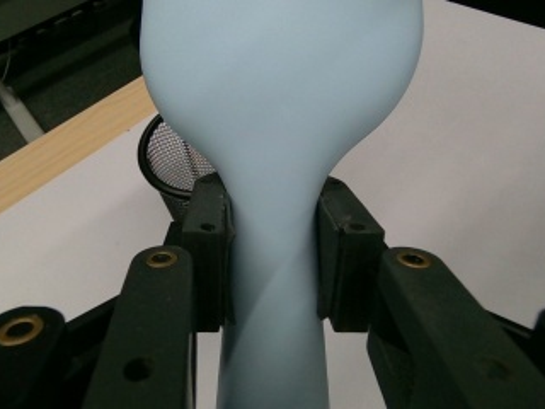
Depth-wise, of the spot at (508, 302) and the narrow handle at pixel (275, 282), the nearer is the narrow handle at pixel (275, 282).
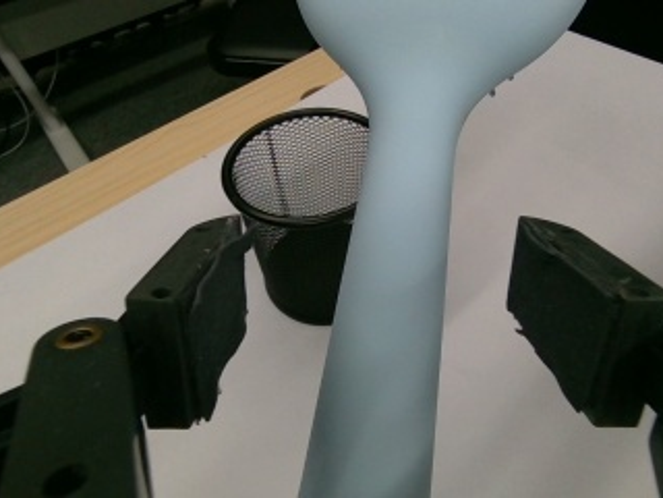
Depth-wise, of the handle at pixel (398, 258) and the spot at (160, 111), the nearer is the handle at pixel (398, 258).
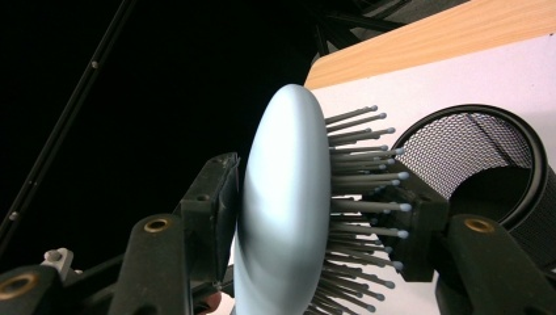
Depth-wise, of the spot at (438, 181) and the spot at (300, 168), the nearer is the spot at (300, 168).
